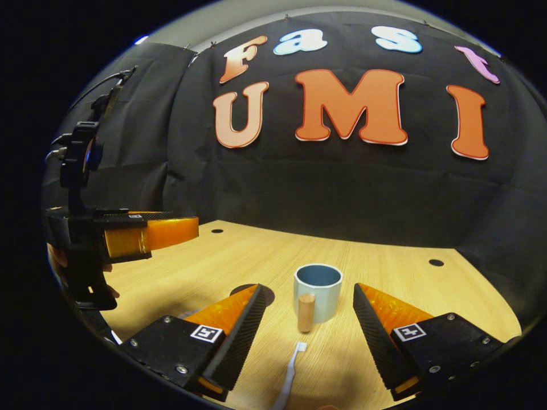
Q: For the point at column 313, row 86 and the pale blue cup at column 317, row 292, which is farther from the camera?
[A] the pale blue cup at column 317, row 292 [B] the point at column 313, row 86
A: [B]
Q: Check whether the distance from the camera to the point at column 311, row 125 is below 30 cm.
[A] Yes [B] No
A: [B]
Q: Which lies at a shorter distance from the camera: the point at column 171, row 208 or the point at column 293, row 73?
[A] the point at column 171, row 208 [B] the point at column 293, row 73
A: [B]
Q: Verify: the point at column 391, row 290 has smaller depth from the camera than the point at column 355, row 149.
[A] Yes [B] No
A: [A]
